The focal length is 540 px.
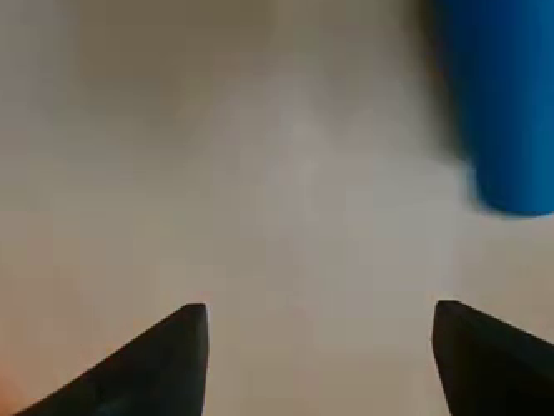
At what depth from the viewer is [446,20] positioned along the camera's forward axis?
0.118 meters

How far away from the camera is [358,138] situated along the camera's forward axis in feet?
0.476

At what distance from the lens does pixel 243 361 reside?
0.184m

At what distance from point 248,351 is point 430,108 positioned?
0.320 feet

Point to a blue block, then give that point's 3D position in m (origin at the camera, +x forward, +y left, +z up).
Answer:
(516, 80), at (0.111, -0.048, 0.025)

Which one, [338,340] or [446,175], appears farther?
[338,340]

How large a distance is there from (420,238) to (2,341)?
138 mm

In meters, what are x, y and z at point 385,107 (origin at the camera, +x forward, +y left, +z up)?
(0.141, -0.028, 0.026)

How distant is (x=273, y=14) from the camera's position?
12.8 centimetres

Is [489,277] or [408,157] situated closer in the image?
[408,157]

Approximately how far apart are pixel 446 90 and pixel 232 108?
0.179ft

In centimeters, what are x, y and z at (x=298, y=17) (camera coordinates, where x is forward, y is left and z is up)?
(12.9, -0.5, 4.4)

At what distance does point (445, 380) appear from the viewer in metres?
0.100

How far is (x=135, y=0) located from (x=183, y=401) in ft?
0.292

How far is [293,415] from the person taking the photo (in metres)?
0.200

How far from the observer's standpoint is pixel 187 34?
129 millimetres

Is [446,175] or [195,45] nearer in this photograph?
[195,45]

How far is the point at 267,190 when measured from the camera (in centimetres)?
15.1
